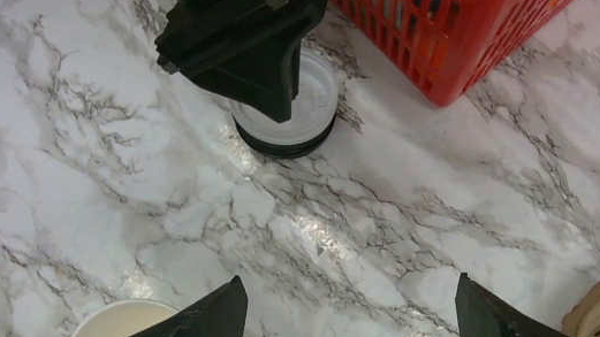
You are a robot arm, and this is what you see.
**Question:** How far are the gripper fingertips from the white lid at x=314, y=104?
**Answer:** 273 mm

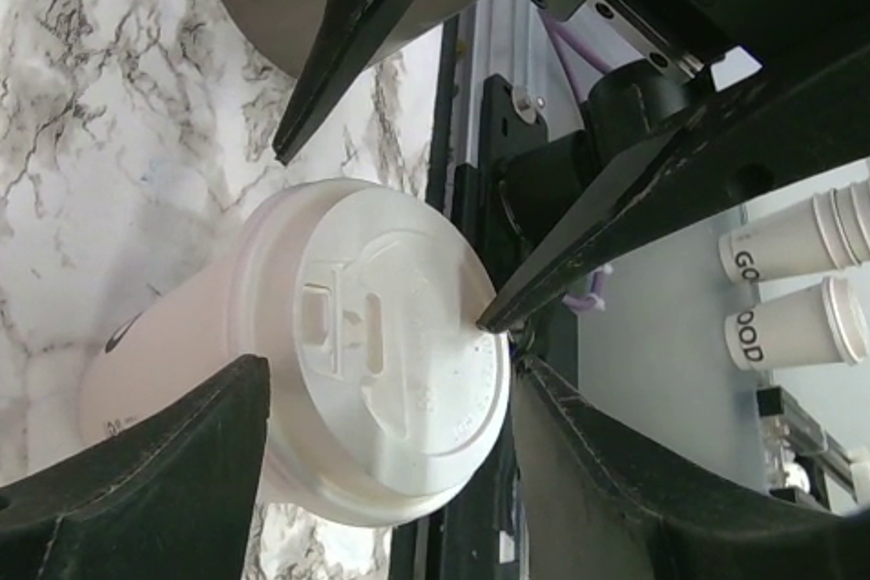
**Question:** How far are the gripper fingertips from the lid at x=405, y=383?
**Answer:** 27 mm

